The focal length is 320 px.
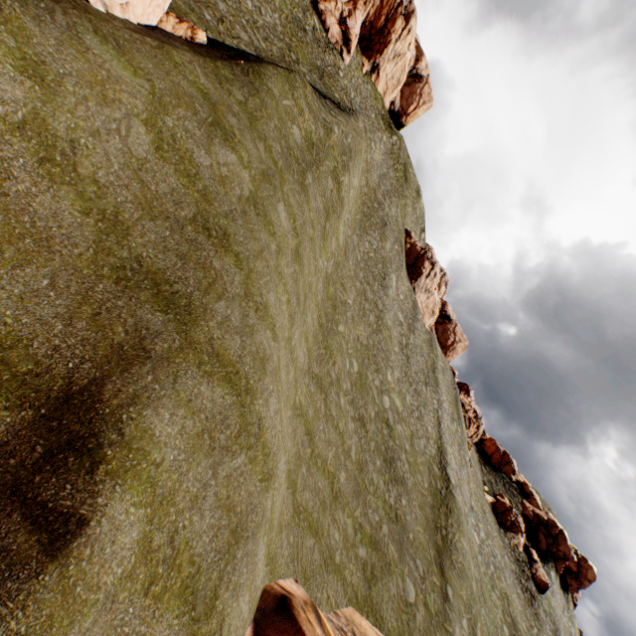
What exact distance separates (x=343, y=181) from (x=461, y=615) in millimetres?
35115

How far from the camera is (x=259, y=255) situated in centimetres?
1288

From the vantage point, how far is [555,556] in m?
55.2

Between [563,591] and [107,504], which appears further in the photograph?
[563,591]

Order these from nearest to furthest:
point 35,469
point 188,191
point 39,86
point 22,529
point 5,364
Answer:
1. point 22,529
2. point 35,469
3. point 5,364
4. point 39,86
5. point 188,191

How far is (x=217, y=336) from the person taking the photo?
9.72 m

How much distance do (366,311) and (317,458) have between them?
1689 cm

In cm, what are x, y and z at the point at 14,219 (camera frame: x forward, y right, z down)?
(680, -650, -212)

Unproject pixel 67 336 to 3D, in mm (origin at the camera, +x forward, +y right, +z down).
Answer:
(6934, -5471, 401)

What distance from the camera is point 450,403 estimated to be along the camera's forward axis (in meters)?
48.0

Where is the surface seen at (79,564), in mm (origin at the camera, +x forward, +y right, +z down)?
(5625, -4228, 4368)

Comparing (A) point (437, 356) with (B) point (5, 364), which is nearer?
(B) point (5, 364)

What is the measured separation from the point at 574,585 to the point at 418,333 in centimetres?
5790

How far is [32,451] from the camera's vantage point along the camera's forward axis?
229 inches

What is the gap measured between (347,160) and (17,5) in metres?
22.5

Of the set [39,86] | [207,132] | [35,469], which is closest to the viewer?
[35,469]

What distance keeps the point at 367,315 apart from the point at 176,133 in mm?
23415

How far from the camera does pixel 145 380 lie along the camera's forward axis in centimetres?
761

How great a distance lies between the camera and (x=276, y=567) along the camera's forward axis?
473 inches

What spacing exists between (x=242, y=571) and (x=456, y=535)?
27351 mm

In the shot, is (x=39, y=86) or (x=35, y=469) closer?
(x=35, y=469)

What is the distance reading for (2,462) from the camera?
5.55 metres

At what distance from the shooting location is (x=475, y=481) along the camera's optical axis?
49719 millimetres
